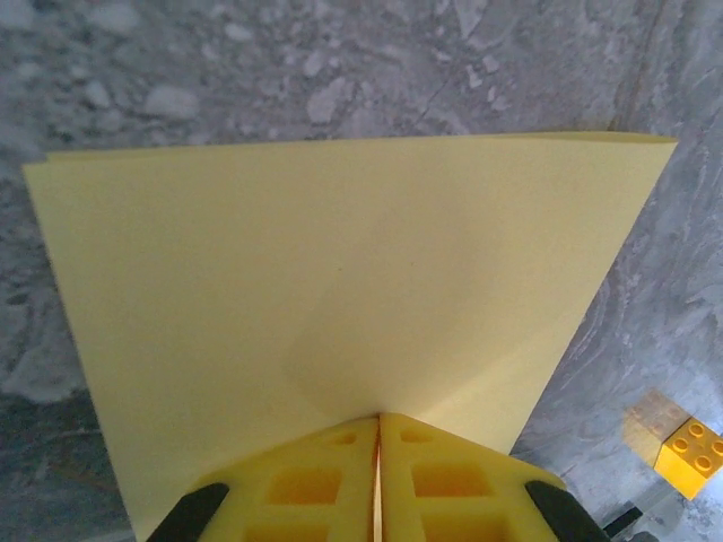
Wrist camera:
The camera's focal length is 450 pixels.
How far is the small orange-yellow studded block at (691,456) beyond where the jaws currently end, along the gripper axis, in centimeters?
Roughly 15.8 cm.

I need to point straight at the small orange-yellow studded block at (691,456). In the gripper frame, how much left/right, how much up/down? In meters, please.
Right by 0.228 m, then down by 0.182 m.

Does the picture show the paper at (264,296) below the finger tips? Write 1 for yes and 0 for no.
0.

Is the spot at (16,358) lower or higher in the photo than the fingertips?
Higher.

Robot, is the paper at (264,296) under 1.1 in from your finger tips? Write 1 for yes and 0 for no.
0

